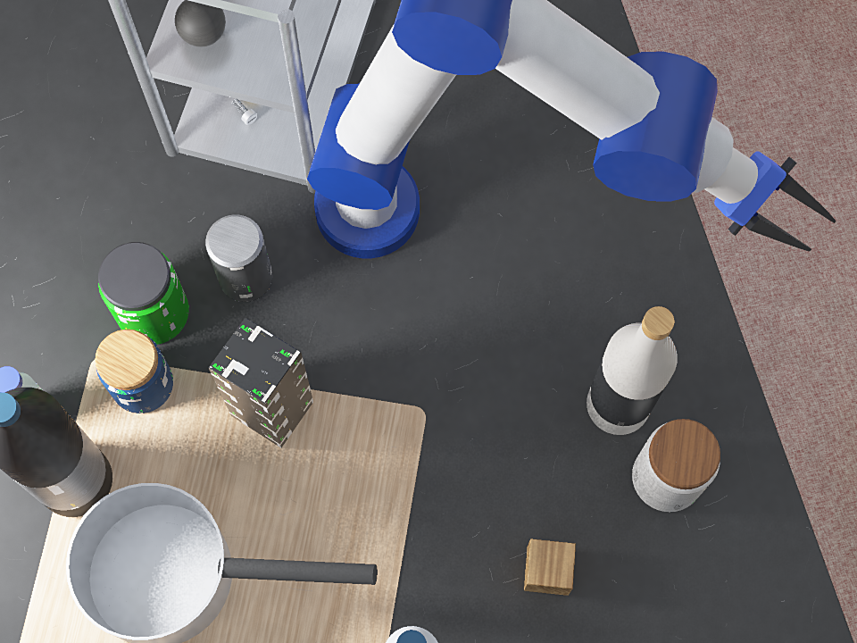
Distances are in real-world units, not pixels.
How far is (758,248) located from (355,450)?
4.255 ft

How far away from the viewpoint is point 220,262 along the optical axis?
1.61m

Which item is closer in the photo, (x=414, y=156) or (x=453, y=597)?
(x=453, y=597)

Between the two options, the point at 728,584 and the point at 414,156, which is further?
the point at 414,156

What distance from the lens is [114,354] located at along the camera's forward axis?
62.39 inches

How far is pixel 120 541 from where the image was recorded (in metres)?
1.62

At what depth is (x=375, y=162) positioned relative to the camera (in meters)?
1.53

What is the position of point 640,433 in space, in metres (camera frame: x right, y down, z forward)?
(0.252, 0.133, 1.670)

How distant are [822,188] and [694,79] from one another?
1518mm

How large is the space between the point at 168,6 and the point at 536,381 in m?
0.61

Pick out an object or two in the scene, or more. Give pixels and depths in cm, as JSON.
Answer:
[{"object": "jar", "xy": [134, 371], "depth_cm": 157.9}]

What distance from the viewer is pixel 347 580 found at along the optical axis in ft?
4.90

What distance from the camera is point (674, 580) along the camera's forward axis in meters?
1.61

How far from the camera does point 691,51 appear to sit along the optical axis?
9.317ft

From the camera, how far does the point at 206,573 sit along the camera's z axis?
1606mm

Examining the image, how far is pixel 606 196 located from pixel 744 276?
3.234 ft

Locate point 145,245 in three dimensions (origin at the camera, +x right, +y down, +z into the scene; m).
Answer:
(-0.323, -0.087, 1.605)

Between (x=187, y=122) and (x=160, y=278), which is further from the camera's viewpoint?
(x=187, y=122)
